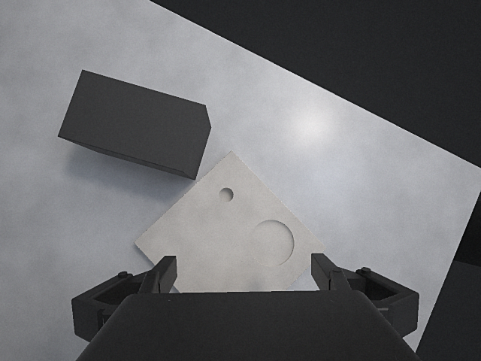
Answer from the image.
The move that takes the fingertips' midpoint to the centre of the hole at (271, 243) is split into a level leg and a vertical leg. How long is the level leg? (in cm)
3
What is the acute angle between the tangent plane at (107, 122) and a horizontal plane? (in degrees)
0
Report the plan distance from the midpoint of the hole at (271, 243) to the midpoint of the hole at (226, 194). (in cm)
6
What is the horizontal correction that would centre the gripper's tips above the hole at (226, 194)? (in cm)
5
